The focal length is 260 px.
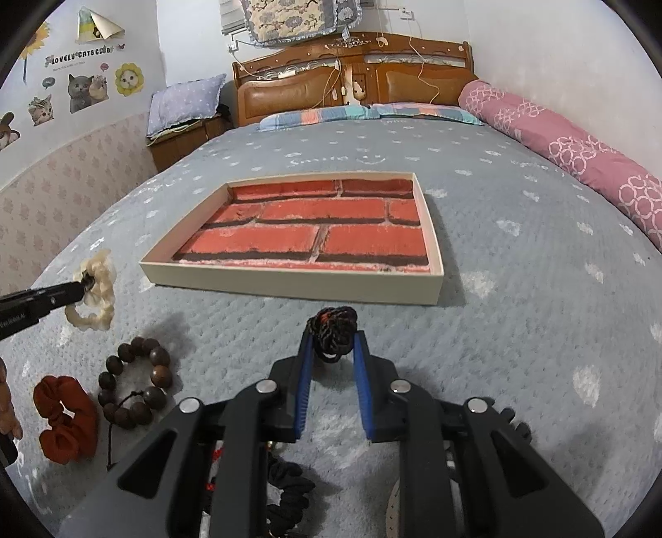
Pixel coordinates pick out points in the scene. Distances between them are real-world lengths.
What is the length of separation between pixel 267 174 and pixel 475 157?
20.93 inches

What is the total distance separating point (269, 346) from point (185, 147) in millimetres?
1908

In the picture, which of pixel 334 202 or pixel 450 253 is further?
pixel 334 202

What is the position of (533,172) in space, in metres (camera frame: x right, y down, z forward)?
(0.503, -0.247, 0.453)

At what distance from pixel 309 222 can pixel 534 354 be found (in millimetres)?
295

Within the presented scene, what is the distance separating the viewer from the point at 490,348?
162 mm

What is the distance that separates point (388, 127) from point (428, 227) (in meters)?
0.906

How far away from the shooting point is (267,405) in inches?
2.74

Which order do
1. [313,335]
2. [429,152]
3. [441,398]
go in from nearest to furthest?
[313,335] → [441,398] → [429,152]

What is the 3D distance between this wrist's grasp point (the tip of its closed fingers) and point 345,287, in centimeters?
8.0

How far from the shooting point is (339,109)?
119.6cm

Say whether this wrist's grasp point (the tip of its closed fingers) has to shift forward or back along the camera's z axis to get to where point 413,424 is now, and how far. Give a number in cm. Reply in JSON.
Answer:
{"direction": "back", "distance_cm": 7.3}

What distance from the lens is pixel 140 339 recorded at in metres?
0.183

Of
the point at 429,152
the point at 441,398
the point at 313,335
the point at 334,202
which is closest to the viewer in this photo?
the point at 313,335

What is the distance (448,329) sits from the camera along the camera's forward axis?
0.184 m

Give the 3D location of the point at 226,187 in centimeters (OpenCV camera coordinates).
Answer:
(-19.1, -15.3, 42.0)

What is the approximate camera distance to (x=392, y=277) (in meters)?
0.189

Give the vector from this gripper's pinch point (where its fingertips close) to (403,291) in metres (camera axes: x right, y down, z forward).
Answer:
(0.055, -0.021, 0.067)

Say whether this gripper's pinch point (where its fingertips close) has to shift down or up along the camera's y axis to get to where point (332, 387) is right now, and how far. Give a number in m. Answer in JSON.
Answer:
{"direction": "down", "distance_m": 0.042}

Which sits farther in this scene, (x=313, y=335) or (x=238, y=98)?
(x=238, y=98)

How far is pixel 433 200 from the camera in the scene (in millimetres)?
355

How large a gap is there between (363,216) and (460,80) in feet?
5.719

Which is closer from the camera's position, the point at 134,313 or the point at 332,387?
the point at 332,387

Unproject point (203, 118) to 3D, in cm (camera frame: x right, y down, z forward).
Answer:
(-88.6, -105.3, 136.8)

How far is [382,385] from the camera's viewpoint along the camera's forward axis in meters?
0.079

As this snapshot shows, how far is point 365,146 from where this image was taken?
669mm

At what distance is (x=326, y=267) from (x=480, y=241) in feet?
0.601
